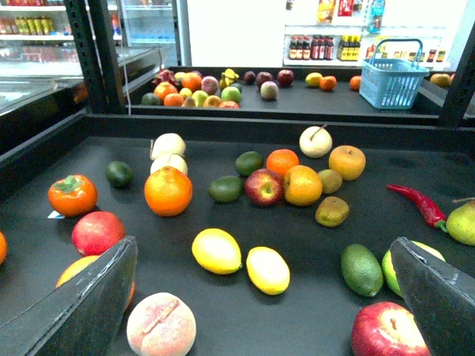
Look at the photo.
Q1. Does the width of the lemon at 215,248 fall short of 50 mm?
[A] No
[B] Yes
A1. [A] No

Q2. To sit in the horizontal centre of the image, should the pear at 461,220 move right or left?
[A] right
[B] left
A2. [B] left

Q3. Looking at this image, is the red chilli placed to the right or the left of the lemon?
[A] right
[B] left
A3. [A] right

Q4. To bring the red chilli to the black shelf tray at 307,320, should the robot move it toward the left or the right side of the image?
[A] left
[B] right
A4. [A] left

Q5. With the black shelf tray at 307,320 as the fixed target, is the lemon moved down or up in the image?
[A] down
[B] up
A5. [A] down

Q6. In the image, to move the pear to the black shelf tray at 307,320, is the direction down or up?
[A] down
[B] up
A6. [A] down

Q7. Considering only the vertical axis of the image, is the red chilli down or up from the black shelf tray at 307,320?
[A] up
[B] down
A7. [A] up

